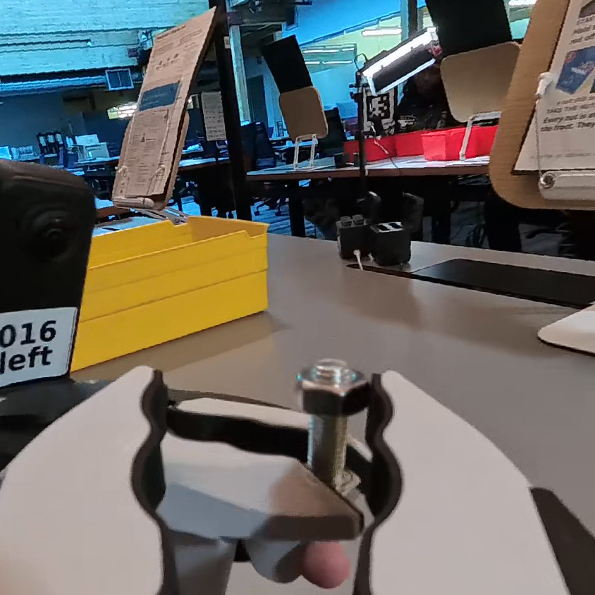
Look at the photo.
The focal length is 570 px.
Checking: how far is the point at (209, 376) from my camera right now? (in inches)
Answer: 21.0 inches
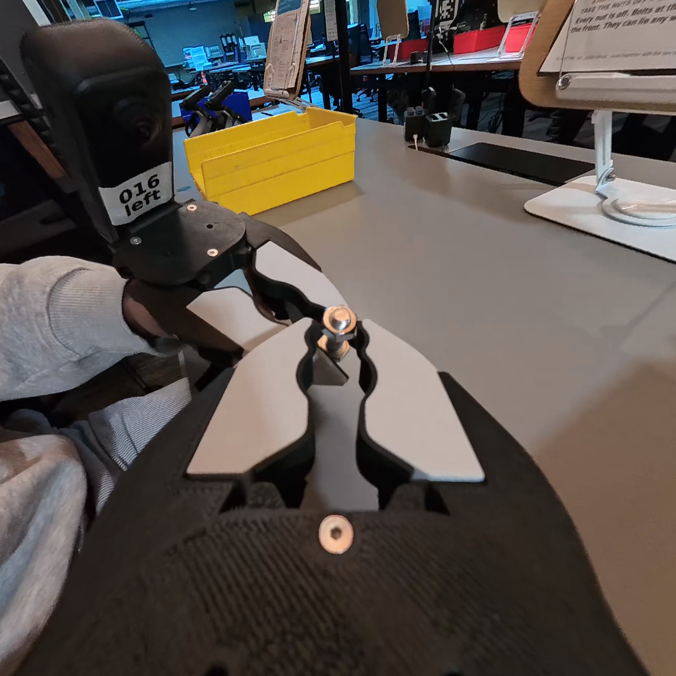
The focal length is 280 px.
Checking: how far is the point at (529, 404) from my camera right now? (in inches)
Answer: 8.3 inches
